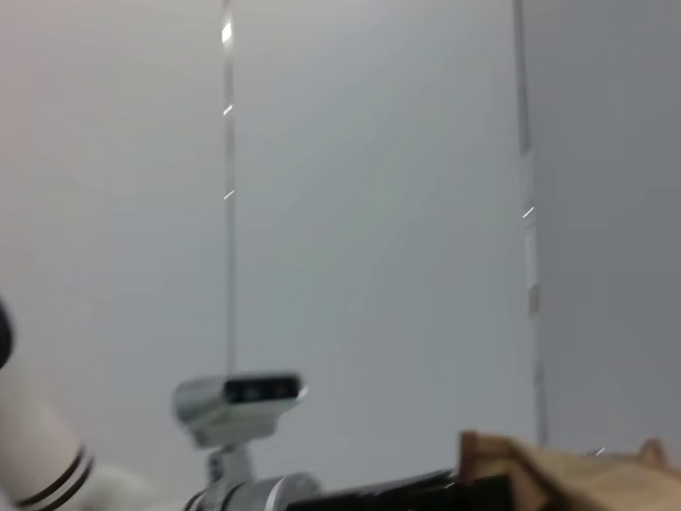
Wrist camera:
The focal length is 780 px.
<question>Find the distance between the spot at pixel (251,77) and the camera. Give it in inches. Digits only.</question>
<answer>37.8</answer>
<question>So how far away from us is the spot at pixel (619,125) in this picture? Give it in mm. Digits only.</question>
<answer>884</answer>
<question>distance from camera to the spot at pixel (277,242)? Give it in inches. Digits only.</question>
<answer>37.2</answer>
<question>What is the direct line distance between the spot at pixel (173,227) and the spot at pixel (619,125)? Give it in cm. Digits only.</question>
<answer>52.6</answer>
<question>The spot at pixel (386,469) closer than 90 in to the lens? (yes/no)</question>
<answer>yes</answer>
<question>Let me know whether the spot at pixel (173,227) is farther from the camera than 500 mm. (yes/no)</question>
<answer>yes</answer>
